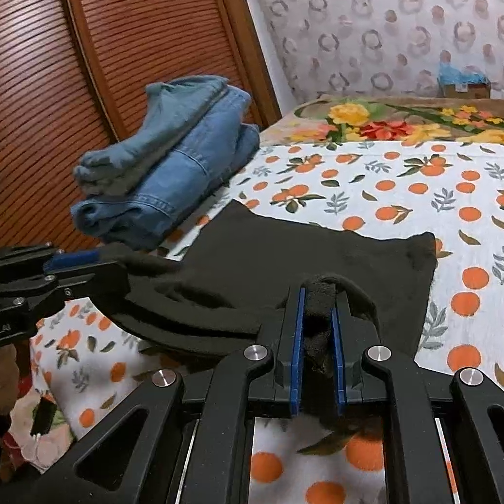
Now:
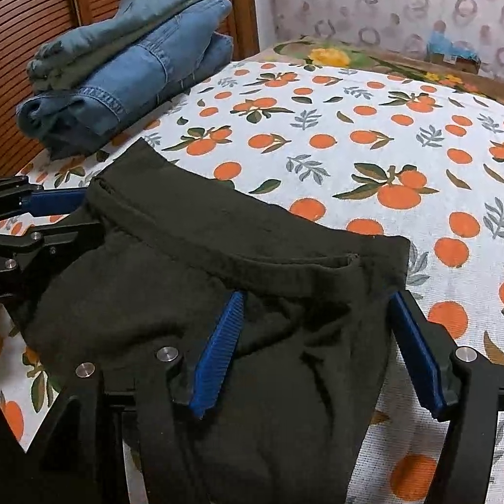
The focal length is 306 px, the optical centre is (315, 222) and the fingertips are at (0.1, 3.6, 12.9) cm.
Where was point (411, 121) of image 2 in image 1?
[426, 188]
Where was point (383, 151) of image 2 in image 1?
[405, 224]
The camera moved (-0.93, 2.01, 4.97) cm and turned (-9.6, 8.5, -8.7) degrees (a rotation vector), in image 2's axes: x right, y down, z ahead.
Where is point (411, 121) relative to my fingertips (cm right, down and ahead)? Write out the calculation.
In image 1: (426, 188)
Lens distortion: too large to triangulate
Depth by eye ≈ 26.2 cm
Right of the camera ≈ 8.9 cm
Down from the camera ≈ -9.3 cm
From the fingertips = (right, down, depth) - fingertips = (8.9, -9.3, 26.2) - (0.1, 3.6, 12.9) = (8.8, -12.9, 13.3) cm
Between the fingers? no
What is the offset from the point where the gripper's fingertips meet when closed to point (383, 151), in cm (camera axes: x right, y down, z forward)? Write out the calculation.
In image 1: (405, 224)
Lens distortion: too large to triangulate
Depth by eye ≈ 22.9 cm
Right of the camera ≈ 5.3 cm
Down from the camera ≈ -5.5 cm
From the fingertips = (right, down, depth) - fingertips = (5.3, -5.5, 22.9) - (0.1, 3.6, 12.9) = (5.2, -9.1, 10.0) cm
Between the fingers? no
